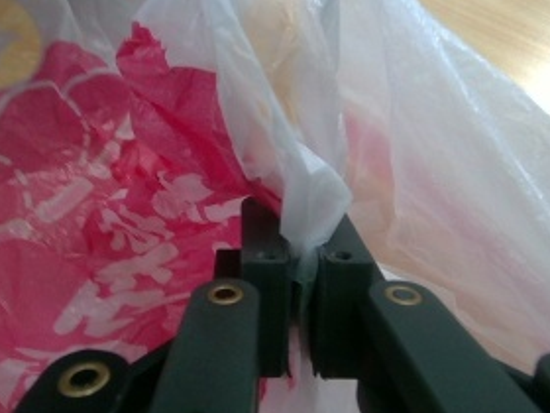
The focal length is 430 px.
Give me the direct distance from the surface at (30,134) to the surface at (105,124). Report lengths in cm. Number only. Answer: 3.1
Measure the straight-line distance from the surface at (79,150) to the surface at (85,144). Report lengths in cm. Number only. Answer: 0.4
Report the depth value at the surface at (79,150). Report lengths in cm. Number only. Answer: 19.1
